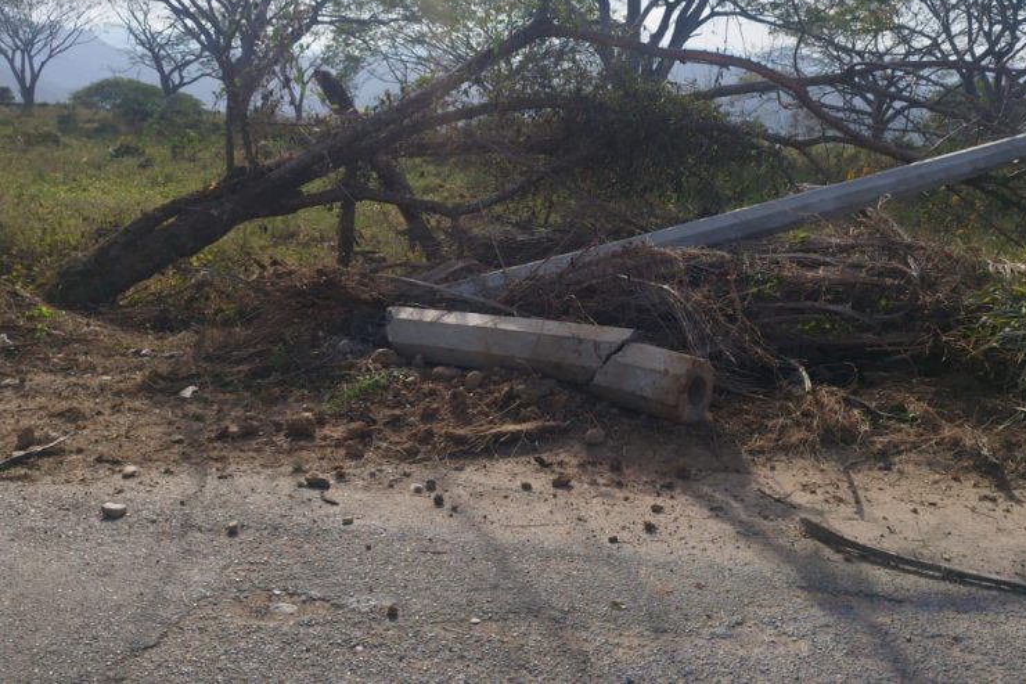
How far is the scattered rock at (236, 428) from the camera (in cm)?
425.4
